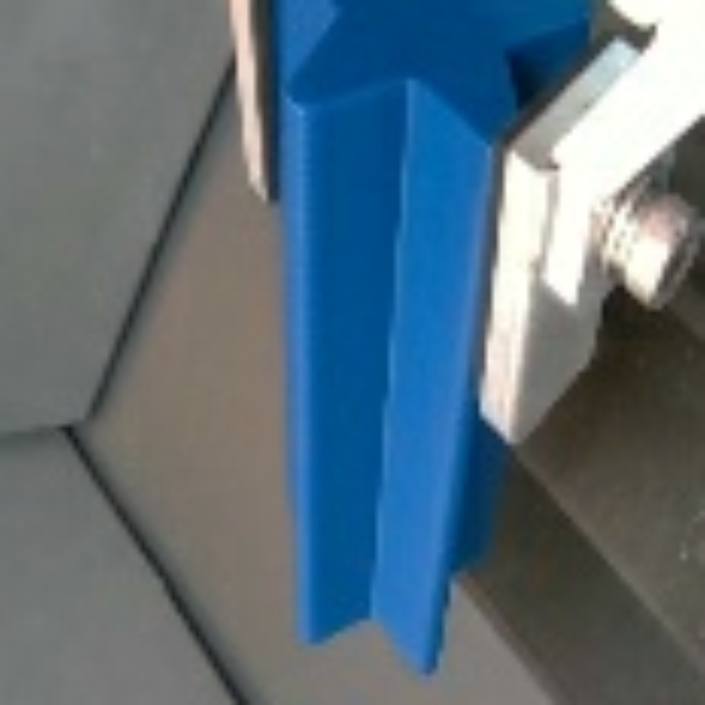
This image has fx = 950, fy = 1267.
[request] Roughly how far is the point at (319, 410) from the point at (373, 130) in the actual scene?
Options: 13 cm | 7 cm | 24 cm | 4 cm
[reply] 4 cm
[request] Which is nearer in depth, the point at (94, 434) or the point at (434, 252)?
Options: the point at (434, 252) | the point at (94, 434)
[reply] the point at (434, 252)
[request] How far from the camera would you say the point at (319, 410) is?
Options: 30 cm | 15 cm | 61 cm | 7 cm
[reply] 15 cm
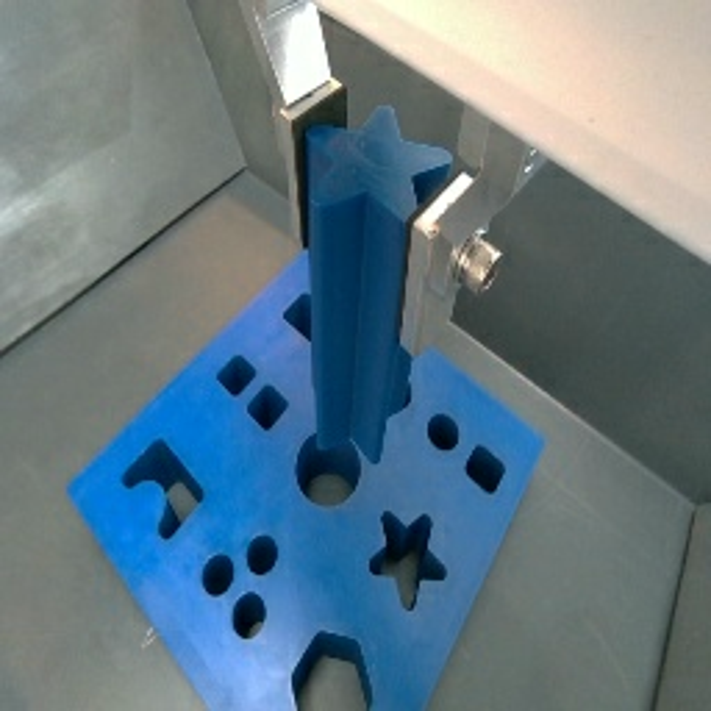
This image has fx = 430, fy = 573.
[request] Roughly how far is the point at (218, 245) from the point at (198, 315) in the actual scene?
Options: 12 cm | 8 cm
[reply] 8 cm
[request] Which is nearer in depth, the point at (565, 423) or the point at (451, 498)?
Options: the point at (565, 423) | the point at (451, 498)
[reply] the point at (451, 498)
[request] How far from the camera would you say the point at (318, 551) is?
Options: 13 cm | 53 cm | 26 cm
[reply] 26 cm
